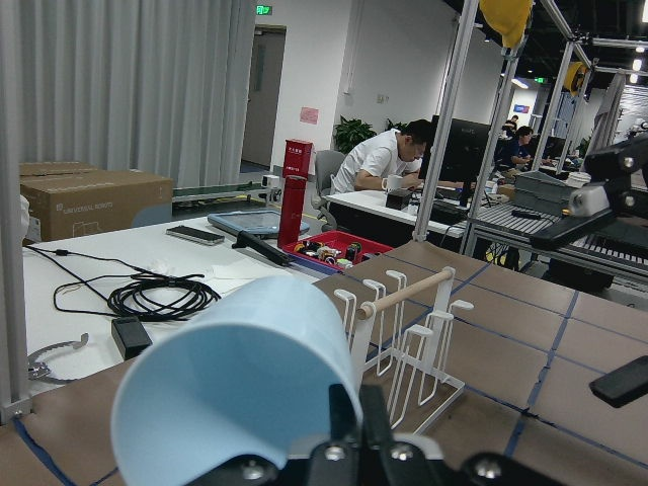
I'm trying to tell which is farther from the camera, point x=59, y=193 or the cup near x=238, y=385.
Point x=59, y=193.
